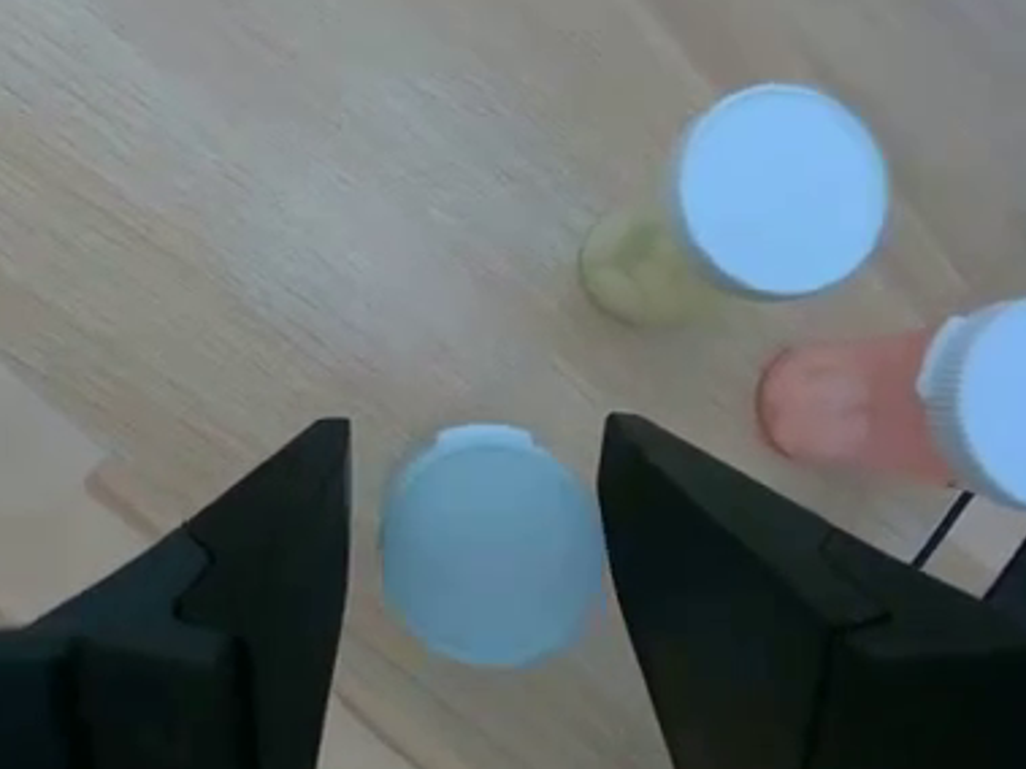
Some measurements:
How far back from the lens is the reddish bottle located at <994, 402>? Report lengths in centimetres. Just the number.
10.5
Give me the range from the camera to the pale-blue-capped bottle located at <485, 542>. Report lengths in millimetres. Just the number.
99
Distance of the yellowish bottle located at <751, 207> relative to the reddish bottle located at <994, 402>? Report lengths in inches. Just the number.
1.5
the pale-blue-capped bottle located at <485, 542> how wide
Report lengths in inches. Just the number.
1.0
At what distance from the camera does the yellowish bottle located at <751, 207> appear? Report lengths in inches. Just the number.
4.1
